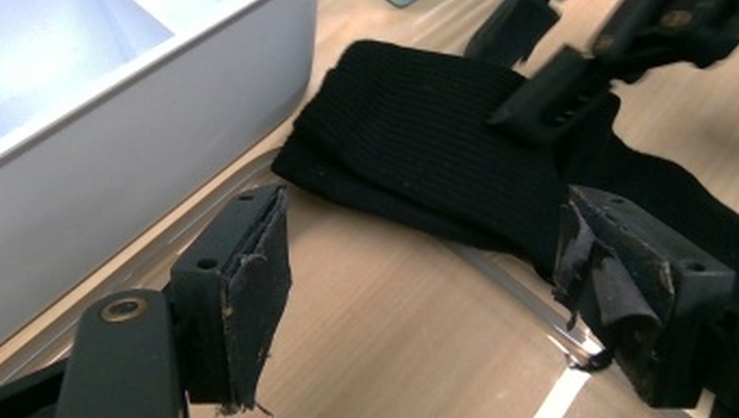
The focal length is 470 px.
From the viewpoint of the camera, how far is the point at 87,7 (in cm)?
17.4

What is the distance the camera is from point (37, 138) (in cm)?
10.4

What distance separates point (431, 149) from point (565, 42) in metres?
0.124

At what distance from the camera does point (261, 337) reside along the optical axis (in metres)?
0.083

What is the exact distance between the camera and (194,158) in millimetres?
162

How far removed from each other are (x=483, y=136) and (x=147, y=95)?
119 millimetres

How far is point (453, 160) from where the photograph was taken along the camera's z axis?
180 mm

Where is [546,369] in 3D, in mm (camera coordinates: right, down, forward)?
(63, 57, 167)

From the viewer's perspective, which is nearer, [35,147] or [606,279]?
[606,279]

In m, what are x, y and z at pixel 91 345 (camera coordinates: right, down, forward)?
(-0.036, 0.018, 0.062)

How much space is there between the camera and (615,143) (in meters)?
0.207

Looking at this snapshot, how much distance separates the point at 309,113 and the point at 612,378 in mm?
150

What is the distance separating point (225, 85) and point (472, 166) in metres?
0.094

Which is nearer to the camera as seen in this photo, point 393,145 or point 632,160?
point 393,145

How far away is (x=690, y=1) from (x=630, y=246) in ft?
0.328

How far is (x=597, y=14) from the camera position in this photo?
25.9 cm

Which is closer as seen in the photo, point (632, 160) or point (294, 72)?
point (294, 72)

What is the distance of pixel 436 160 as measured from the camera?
180 millimetres

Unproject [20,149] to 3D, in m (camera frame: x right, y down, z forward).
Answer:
(-0.076, -0.013, 0.102)

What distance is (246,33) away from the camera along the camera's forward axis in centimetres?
13.5

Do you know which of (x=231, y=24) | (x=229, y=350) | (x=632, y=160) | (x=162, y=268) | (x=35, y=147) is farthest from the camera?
(x=632, y=160)

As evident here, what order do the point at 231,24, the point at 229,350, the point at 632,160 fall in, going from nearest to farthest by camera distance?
1. the point at 229,350
2. the point at 231,24
3. the point at 632,160

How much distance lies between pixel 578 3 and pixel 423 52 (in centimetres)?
13.2
